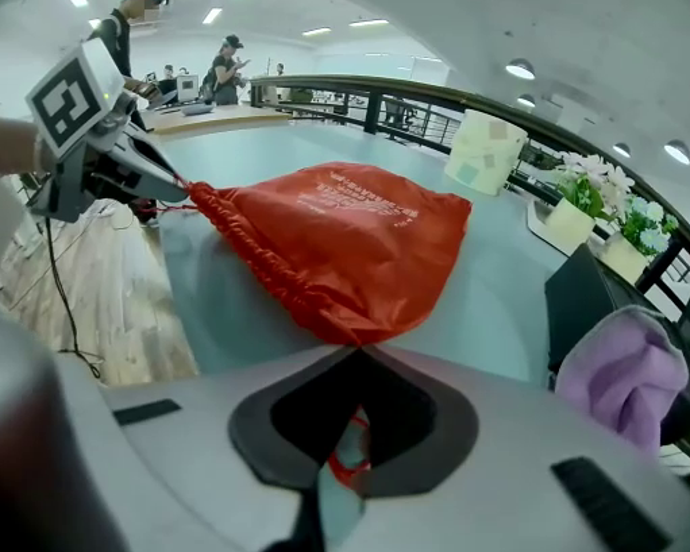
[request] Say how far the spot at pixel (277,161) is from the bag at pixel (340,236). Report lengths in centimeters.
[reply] Roughly 32 centimeters
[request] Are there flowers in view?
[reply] Yes, there are flowers in pots on the right.
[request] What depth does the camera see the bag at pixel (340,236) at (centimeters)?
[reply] Roughly 17 centimeters
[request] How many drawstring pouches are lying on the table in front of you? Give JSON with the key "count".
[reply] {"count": 1}
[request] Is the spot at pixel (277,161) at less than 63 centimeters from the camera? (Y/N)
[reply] Y
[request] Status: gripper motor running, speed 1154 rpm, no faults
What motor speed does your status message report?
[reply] 1154 rpm
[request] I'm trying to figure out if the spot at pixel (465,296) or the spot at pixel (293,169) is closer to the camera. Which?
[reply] The spot at pixel (465,296)
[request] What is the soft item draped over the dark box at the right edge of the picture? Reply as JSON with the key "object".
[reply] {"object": "purple cloth"}
